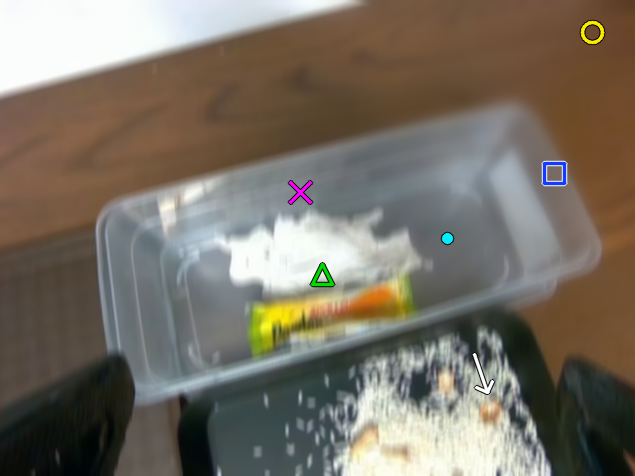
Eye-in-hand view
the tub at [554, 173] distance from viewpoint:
11.8 inches
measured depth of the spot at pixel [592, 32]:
18.6 inches
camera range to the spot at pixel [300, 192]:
13.7 inches
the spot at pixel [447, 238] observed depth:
15.1 inches
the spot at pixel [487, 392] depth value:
13.5 inches
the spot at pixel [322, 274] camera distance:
14.1 inches
